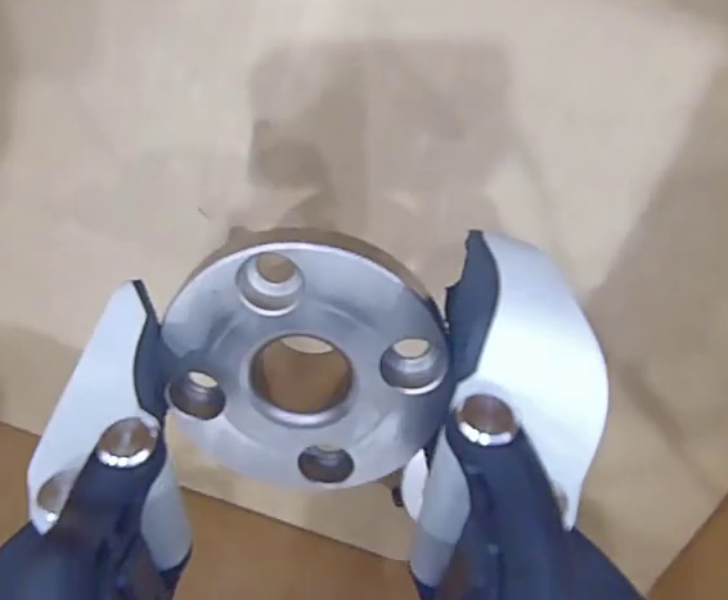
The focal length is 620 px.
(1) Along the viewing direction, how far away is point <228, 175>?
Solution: 181 millimeters.
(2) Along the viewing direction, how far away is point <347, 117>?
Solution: 173 millimeters.
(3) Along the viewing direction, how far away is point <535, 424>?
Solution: 89 millimeters.
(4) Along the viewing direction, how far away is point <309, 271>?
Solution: 105 millimeters.
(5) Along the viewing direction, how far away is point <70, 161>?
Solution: 183 millimeters.
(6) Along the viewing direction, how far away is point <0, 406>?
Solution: 222 millimeters.
